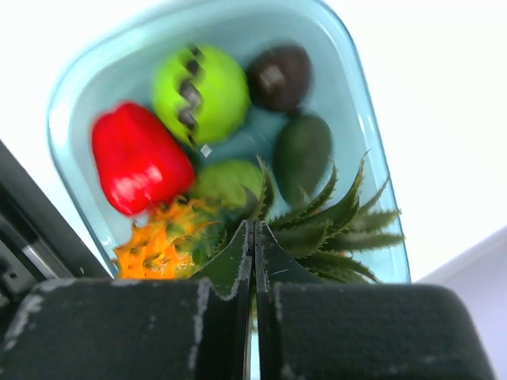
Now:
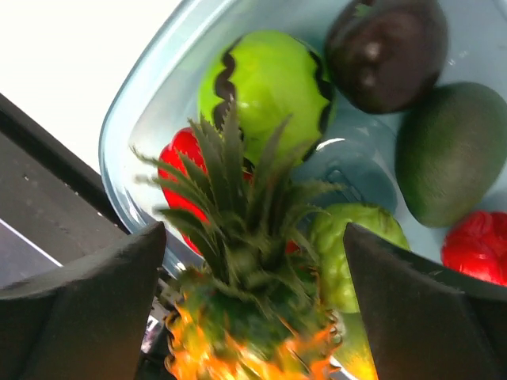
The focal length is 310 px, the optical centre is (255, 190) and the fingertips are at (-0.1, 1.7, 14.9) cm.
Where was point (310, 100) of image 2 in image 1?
[242, 96]
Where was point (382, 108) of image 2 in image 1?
[277, 110]
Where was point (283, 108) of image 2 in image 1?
[231, 96]
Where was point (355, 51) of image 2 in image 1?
[268, 73]
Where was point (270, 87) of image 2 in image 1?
[225, 82]
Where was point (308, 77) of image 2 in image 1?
[242, 83]
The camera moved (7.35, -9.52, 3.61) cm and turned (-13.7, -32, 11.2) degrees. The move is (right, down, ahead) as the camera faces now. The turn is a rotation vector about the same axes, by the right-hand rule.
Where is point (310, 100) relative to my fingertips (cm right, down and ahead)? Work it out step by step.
Same point in image 1: (242, 96)
Lens distortion: small
Without the rotation = (242, 96) rotated by (13.7, 32, -11.2) degrees = (407, -29)
Parallax in y = -29 − 100 = -129 px
Pixels from centre = -29 − 190 = -219 px
Depth = (focal length × move down − pixels from centre × move ahead) ÷ parallax = (310 × (-9.52) − (-219) × 3.61) ÷ (-129) = (-2951.2 − (-790.59)) ÷ (-129) = -2160.61 ÷ (-129) = 16.7 cm
Right of the camera = (x − centre x) × depth ÷ focal length = (310 − 255) × 16.7 ÷ 310 = 3.0 cm
Down from the camera = (y − centre y) × depth ÷ focal length = (100 − 190) × 16.7 ÷ 310 = -4.8 cm
Offset = (right, down, depth) − fingertips = (3.0, -4.8, 16.7) − (-0.1, 1.7, 14.9) = (3.1, -6.5, 1.8) cm
Between the fingers? no
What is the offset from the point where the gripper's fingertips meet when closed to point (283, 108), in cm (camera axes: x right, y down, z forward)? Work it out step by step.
Same point in image 1: (231, 96)
Lens distortion: small
Without the rotation = (231, 96) rotated by (13.7, 32, -11.2) degrees = (392, -22)
Parallax in y = -22 − 108 = -130 px
Pixels from centre = -22 − 190 = -212 px
Depth = (focal length × move down − pixels from centre × move ahead) ÷ parallax = (310 × (-9.52) − (-212) × 3.61) ÷ (-130) = (-2951.2 − (-765.32)) ÷ (-130) = -2185.88 ÷ (-130) = 16.8 cm
Right of the camera = (x − centre x) × depth ÷ focal length = (283 − 255) × 16.8 ÷ 310 = 1.5 cm
Down from the camera = (y − centre y) × depth ÷ focal length = (108 − 190) × 16.8 ÷ 310 = -4.4 cm
Offset = (right, down, depth) − fingertips = (1.5, -4.4, 16.8) − (-0.1, 1.7, 14.9) = (1.6, -6.1, 1.9) cm
Between the fingers? no
